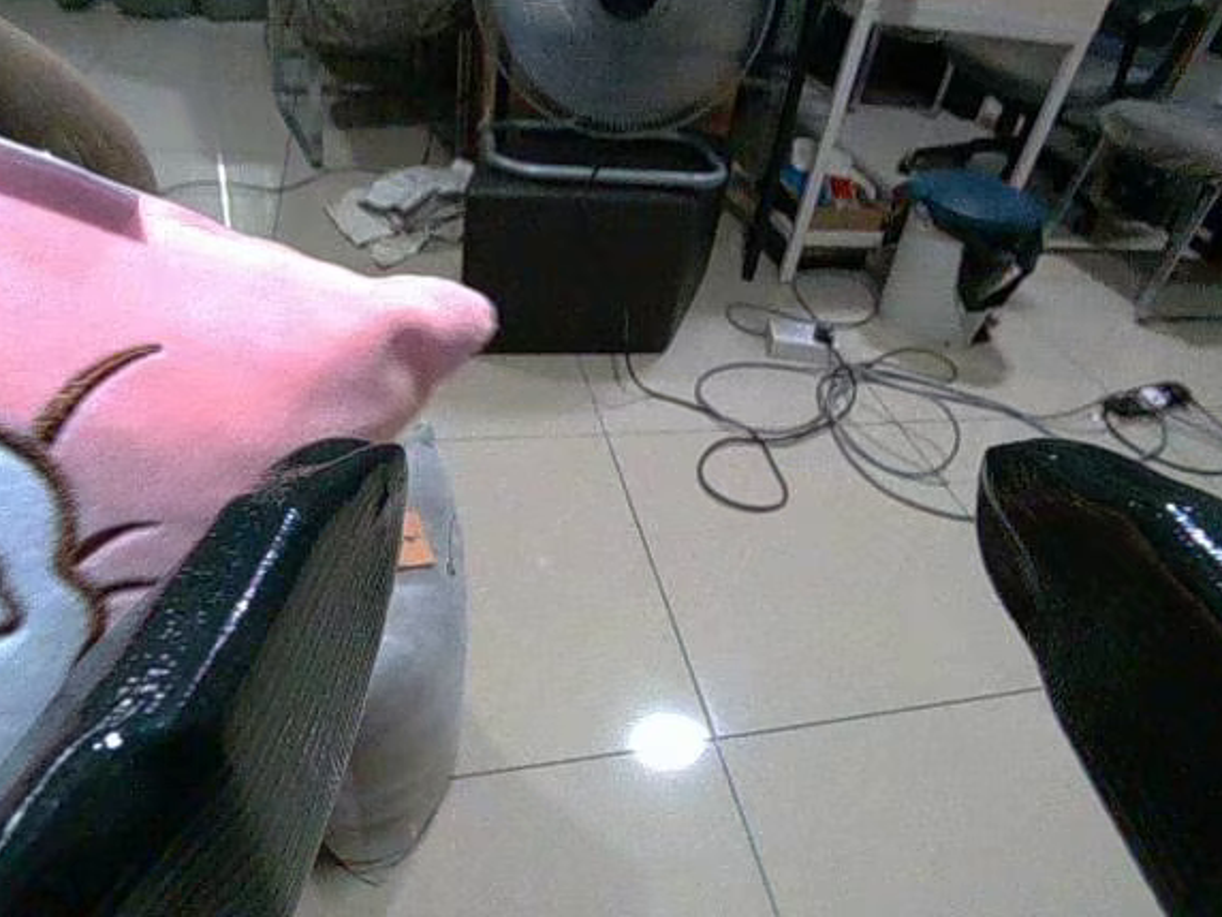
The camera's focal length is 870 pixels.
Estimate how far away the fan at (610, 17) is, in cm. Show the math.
Physical span ~ 44.4 cm
Endpoints: (479, 17), (770, 17)
Span in pixels = 770 - 479 = 291 px
Distance from the camera = focal length * physical span / span in pixels = 870 * 44.4 / 291 = 132.7 cm
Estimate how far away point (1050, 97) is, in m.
1.76
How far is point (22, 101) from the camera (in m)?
0.75
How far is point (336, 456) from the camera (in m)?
0.10
